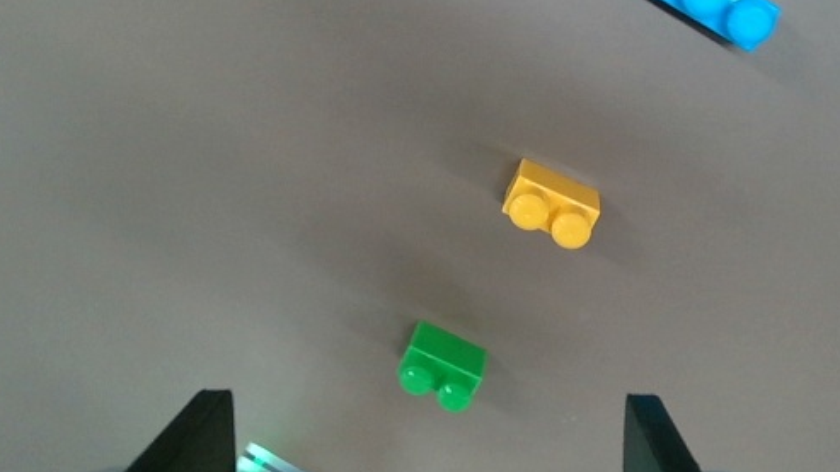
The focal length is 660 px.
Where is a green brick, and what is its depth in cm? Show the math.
Pixel: (443, 363)
Opposite edges: (406, 351), (480, 386)
Apparent size = √((480 − 406)² + (386 − 351)²) = 82 px
Actual size ≈ 6.5 cm
Distance = focal length × actual size / apparent size = 660 × 6.5 / 82 = 52.3 cm
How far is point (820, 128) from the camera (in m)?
0.455
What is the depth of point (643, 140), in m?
0.475
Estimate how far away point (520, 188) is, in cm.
45.6
